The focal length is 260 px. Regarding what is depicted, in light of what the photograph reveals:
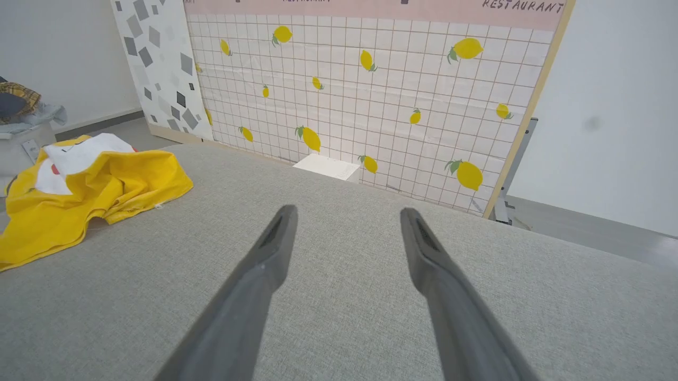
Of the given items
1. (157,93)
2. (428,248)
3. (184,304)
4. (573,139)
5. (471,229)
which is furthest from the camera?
(157,93)

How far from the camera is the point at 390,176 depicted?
0.966m

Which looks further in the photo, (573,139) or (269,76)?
(269,76)

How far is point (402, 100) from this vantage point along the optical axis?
823 millimetres

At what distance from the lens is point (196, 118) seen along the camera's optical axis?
1.289 metres

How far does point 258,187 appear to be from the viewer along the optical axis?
0.424 m

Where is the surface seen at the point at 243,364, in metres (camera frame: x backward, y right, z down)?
(-0.065, -0.024, 0.044)

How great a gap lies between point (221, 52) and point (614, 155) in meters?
1.427

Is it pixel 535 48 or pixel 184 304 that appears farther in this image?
pixel 535 48

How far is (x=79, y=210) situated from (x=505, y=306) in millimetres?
533

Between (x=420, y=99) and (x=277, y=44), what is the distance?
53.8 centimetres

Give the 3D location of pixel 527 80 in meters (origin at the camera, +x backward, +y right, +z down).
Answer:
(-0.659, 0.486, -0.284)

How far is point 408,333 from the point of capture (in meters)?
0.225

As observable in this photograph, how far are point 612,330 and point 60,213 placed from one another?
65.4cm

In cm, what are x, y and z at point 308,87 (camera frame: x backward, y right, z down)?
(-94.5, -11.1, -37.2)

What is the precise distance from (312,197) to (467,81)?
599mm

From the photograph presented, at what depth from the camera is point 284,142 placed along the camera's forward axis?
1116mm

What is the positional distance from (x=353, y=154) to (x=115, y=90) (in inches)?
67.19

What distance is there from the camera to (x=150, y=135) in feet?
5.059

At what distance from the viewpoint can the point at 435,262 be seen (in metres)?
0.079

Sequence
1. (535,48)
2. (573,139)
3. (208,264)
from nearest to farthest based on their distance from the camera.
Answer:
(208,264) → (535,48) → (573,139)

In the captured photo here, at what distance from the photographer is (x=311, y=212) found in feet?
1.209

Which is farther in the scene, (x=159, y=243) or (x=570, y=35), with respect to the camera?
(x=570, y=35)
